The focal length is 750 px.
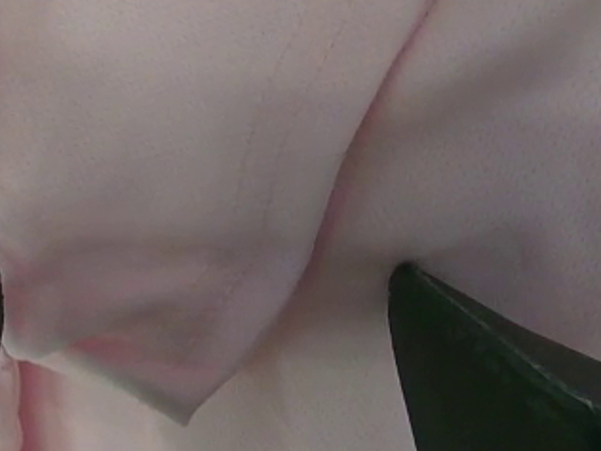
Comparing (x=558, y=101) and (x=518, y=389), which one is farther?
(x=558, y=101)

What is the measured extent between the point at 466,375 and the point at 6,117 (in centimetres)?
9.6

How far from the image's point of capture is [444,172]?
0.14 metres

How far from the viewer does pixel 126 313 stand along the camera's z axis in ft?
0.50

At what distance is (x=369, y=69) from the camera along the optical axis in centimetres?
12.9

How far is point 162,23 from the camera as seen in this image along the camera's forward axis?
0.13 metres

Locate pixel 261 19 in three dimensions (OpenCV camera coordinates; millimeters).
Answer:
(-7, -35, 127)

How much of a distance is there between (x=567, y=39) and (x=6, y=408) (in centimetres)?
14.5

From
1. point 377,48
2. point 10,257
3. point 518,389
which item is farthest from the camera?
point 10,257

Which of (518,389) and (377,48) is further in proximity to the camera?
(377,48)

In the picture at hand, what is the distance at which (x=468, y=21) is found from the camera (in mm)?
126

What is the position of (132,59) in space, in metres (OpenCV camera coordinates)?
(-0.031, -0.030, 0.133)

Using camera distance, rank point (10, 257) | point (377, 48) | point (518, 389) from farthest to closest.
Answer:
1. point (10, 257)
2. point (377, 48)
3. point (518, 389)

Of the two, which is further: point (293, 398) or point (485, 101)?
point (293, 398)

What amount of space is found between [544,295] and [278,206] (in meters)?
0.05

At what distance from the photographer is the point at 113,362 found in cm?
15.7

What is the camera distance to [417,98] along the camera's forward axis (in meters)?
0.13

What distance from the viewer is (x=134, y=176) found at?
13.9 cm

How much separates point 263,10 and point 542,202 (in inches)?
2.33

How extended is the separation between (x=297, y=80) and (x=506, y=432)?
65 millimetres

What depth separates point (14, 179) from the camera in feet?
0.47

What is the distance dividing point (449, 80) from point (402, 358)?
0.171 ft

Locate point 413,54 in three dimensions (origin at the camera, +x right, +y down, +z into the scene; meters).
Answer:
(0.019, -0.029, 0.129)
